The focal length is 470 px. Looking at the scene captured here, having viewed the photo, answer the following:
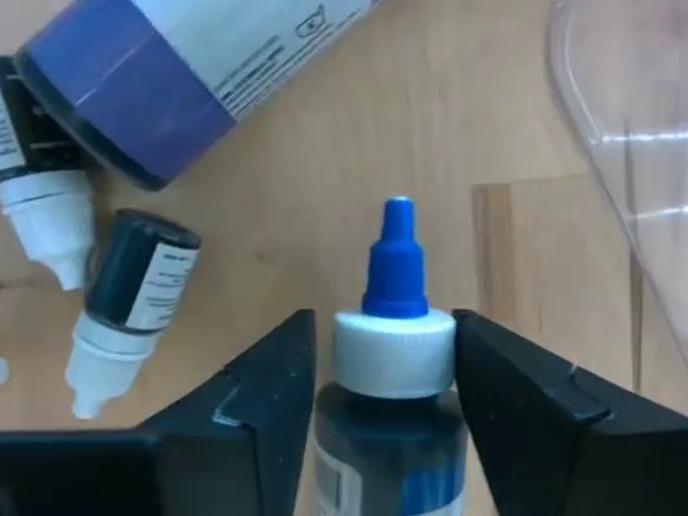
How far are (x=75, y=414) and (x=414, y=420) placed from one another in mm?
76

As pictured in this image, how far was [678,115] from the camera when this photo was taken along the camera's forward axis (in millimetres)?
122

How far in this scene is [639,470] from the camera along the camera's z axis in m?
0.048

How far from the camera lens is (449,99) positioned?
0.116 metres

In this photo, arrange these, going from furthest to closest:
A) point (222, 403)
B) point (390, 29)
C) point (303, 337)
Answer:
point (390, 29) → point (303, 337) → point (222, 403)

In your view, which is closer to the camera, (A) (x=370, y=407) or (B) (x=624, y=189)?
(A) (x=370, y=407)

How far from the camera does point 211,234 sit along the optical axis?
11.4 cm

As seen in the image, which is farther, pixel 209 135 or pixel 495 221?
pixel 495 221

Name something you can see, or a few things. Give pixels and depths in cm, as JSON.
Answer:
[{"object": "white collar", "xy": [394, 356], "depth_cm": 8.9}]

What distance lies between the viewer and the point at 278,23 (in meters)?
0.091

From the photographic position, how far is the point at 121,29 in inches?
3.25

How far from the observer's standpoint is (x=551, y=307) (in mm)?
125

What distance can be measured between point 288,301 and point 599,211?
0.086 meters

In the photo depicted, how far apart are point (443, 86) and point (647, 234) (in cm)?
6.9

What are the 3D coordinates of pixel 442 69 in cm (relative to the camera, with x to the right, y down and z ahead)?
(2.4, -4.7, 11.5)

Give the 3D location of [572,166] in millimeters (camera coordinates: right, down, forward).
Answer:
(60, -24, 121)

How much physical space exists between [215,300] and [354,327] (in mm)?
42

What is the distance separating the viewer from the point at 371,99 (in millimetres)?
114
